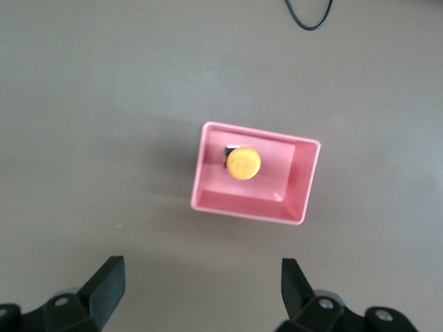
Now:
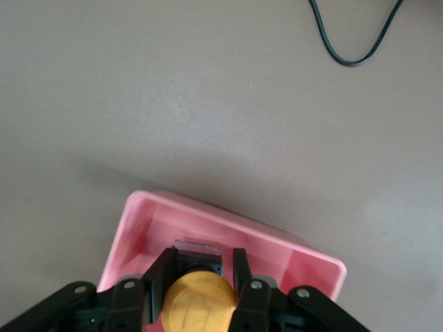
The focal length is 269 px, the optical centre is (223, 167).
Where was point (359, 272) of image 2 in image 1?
[335, 158]
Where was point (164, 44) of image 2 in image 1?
[195, 38]
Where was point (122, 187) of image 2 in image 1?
[187, 130]
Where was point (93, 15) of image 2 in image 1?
[150, 28]
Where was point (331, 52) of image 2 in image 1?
[299, 22]
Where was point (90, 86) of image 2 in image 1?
[156, 72]
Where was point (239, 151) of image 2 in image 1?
[252, 96]
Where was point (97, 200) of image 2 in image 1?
[173, 140]
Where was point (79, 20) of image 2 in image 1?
[142, 33]
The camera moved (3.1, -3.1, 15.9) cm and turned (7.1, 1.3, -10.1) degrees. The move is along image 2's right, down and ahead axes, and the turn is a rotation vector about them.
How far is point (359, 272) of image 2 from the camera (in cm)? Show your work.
Match in image 1: (335, 158)
Lens distortion: small
With the camera's turn undone = (335, 158) rotated by (-7.1, -1.3, 10.1) degrees = (326, 210)
Parallax in y = 210 - 272 = -62 px
Pixels from centre = 210 - 167 = 43 px
Depth = (focal length × move down - pixels from centre × move ahead) / parallax = (269 × (-3.1) - 43 × 15.9) / (-62) = (-833.9 - 683.7) / (-62) = -1517.6 / (-62) = 24.5 cm
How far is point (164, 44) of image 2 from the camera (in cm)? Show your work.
Match in image 1: (195, 38)
Lens distortion: small
With the camera's turn undone = (195, 38) rotated by (-7.1, -1.3, 10.1) degrees = (210, 73)
Parallax in x = 210 - 164 = 46 px
Pixels from centre = 210 - 223 = -13 px
Depth = (focal length × move right - pixels from centre × move ahead) / parallax = (269 × 3.1 - (-13) × 15.9) / 46 = (833.9 - (-206.7)) / 46 = 1040.6 / 46 = 22.6 cm
